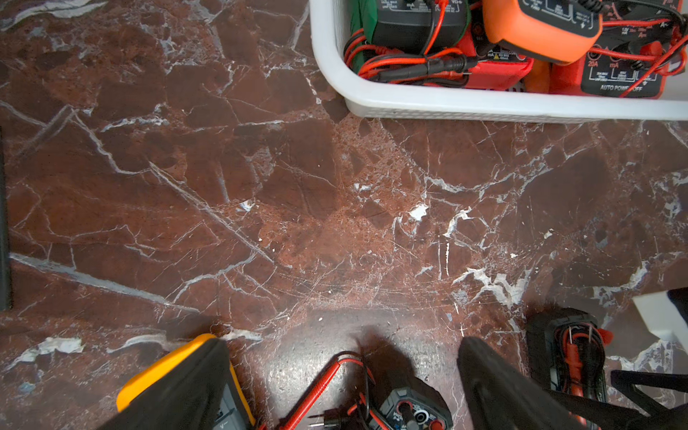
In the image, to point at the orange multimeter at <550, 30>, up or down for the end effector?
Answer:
Go up.
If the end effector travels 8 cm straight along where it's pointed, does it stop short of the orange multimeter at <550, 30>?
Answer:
Yes.
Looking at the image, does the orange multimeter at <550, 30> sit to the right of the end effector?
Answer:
Yes.
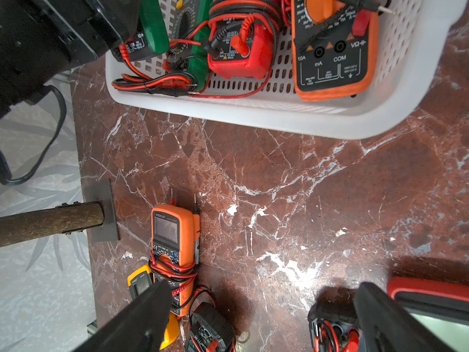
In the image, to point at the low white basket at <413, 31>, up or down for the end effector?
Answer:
Go up.
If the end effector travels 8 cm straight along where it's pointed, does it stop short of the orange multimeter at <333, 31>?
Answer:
Yes.
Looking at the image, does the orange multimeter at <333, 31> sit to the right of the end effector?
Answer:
Yes.
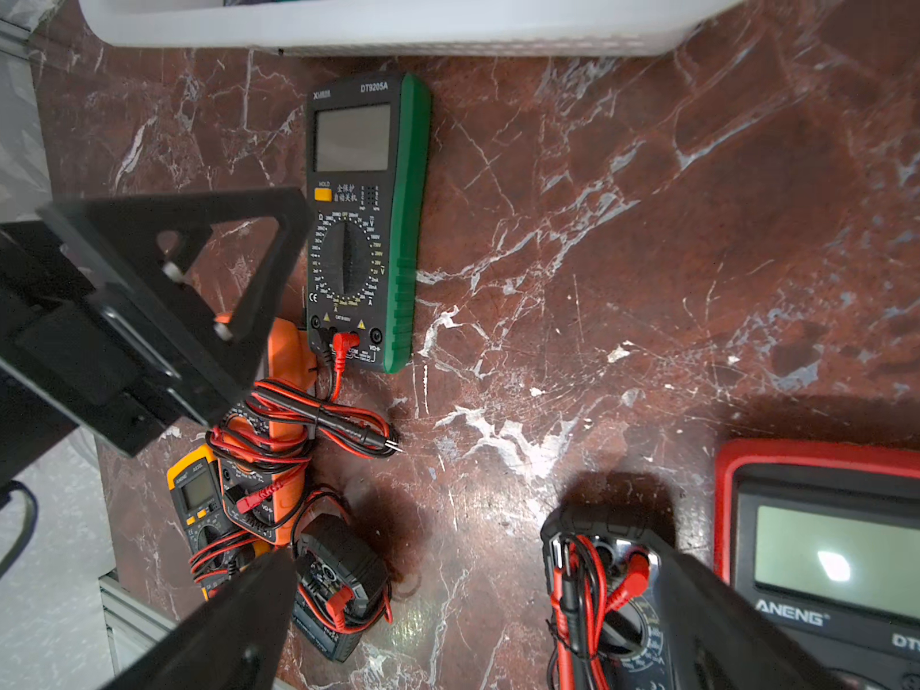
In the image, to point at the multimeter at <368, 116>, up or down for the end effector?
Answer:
Go up.
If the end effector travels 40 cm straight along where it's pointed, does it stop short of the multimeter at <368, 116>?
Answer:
No.
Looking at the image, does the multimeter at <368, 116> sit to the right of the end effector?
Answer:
No.
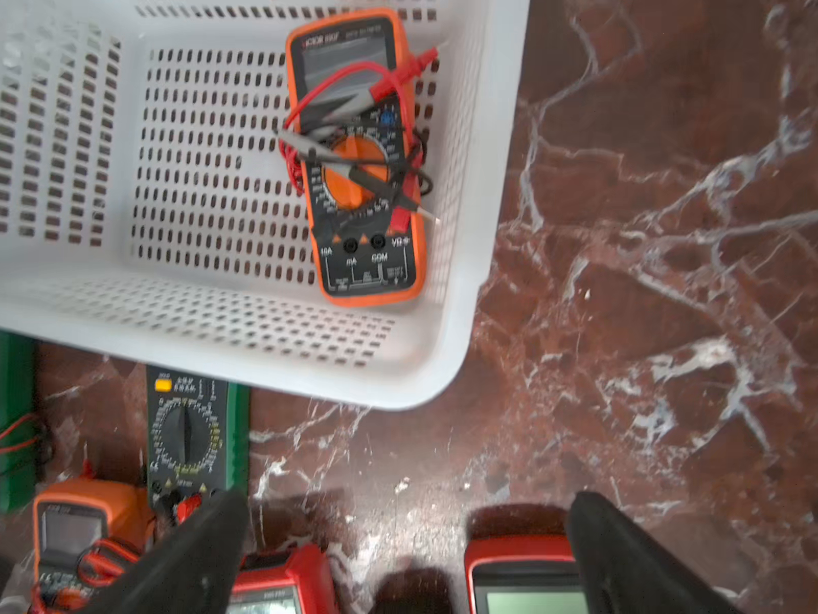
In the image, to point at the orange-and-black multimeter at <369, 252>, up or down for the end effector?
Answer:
Go up.
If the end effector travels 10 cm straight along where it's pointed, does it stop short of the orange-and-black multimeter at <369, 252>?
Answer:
Yes.
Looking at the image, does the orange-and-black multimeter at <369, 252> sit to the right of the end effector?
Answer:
No.
